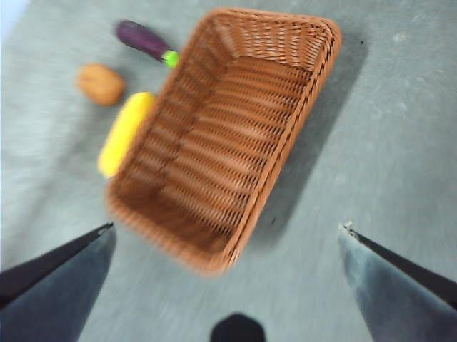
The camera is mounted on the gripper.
### How big is the gap between the gripper tips and the brown wicker basket at (228, 128)? No need to be exact.
about 0.29 metres

### To center the gripper on the orange-brown potato at (102, 83), go left or right?
left

### In this wrist-cam shot, is the purple eggplant at (143, 40) on the left or the right side of the fingers?
left

### how much distance between gripper fingers and the yellow corn cob at (126, 131)
No need to be exact.
about 0.35 metres

### What vertical correction in the tool frame aligns the tool tip with the purple eggplant at (143, 40)? No need to be exact.
up 0.08 metres

### What forward advance puts the fingertips level with the orange-brown potato at (102, 83)? No need to be exact.
about 0.38 metres

### in the cam frame, jaws up or down toward the orange-brown potato at (102, 83)
up

